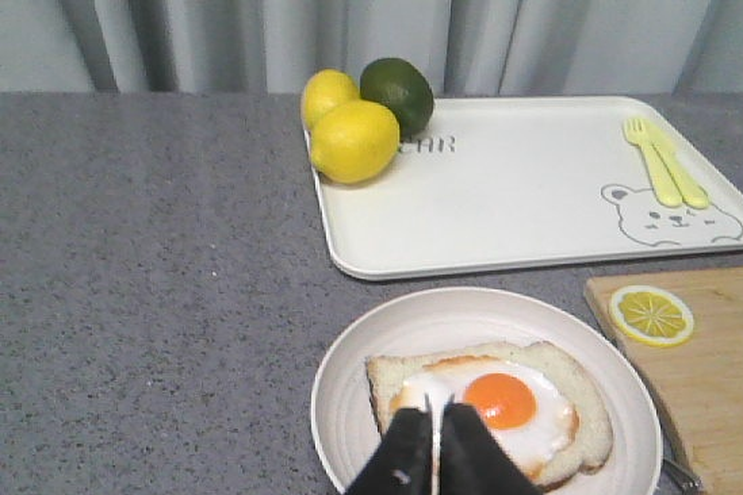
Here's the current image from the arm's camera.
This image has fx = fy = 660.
The lemon at [651, 314] is at a depth of 18.5 in.
Comparing how far the round white plate and the lime at [393, 81] are from the camera, the farther is the lime.
The breadth of the lemon at [651, 314] is about 2.4 in.
The z-distance from the camera to the white tray at [533, 181] is 24.2 in.
